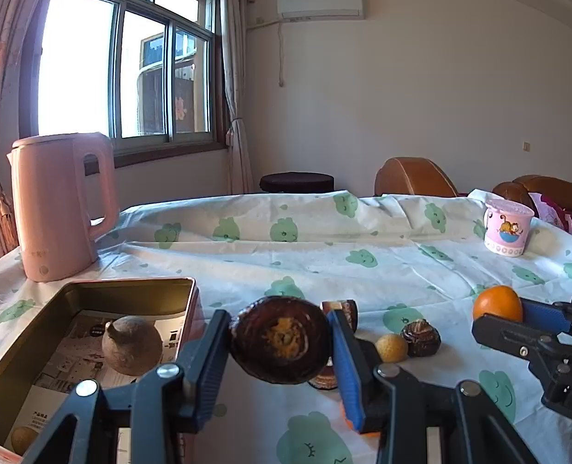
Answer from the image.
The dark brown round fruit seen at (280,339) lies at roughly 10 centimetres from the camera.
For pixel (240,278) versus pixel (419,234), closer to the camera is pixel (240,278).
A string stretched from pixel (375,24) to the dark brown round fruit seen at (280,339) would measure 285 centimetres.
